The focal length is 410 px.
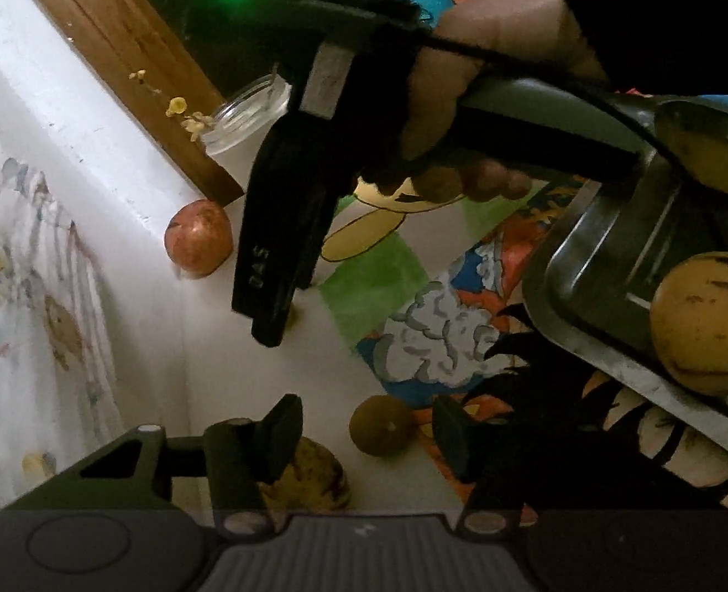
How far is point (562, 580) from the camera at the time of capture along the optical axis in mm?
41

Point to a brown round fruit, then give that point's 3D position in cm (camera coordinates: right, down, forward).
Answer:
(382, 426), at (0.8, 5.4, 16.4)

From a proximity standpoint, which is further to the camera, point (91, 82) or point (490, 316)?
point (91, 82)

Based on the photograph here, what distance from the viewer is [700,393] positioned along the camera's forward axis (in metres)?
0.110

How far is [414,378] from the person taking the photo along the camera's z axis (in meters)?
0.195

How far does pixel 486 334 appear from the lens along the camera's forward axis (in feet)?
0.623

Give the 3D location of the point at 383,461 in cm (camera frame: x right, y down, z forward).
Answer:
(0.9, 7.4, 17.4)

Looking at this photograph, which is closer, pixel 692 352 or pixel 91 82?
pixel 692 352

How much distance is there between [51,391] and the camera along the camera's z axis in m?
0.124

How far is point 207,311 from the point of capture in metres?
0.319

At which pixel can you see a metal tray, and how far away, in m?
(611,275), 0.172 m

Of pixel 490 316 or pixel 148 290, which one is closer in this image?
pixel 490 316

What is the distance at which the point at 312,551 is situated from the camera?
52 millimetres

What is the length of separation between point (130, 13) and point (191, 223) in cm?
21.4

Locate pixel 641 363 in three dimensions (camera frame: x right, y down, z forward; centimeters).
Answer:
(10.9, 2.6, 13.3)

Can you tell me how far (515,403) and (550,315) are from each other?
1.64 inches

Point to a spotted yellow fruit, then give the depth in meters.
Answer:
[315, 477], 0.147 meters

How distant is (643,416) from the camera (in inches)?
5.07

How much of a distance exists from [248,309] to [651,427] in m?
0.172

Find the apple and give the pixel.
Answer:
(199,238)

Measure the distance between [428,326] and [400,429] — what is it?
2.44 inches
